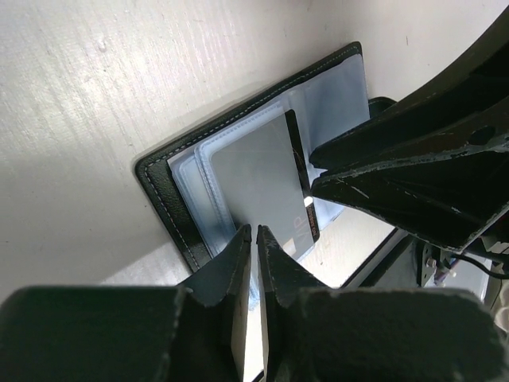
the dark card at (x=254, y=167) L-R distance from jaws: right by 1 millimetre
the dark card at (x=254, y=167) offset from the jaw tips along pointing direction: 24 millimetres
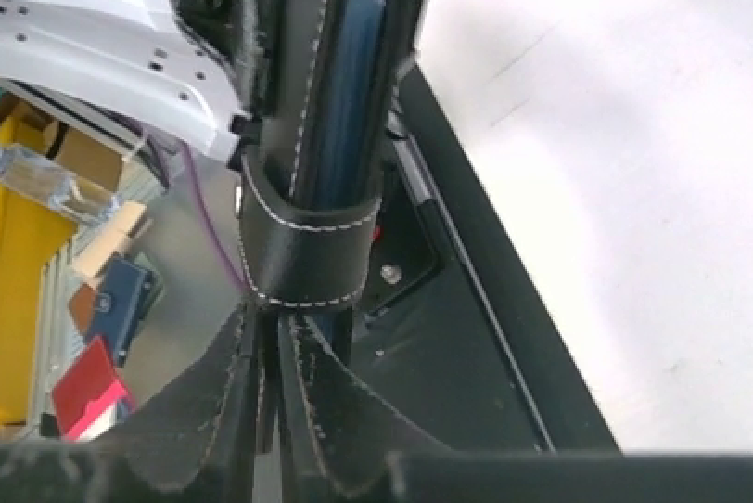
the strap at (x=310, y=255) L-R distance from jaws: right by 8 millimetres
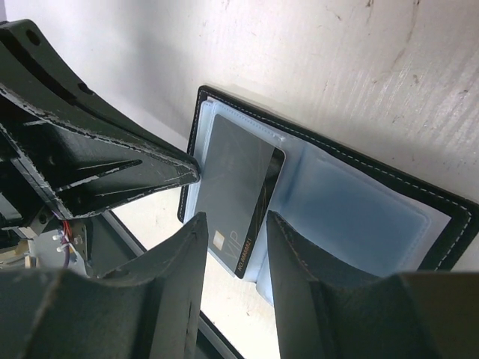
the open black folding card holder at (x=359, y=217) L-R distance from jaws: right by 55 millimetres
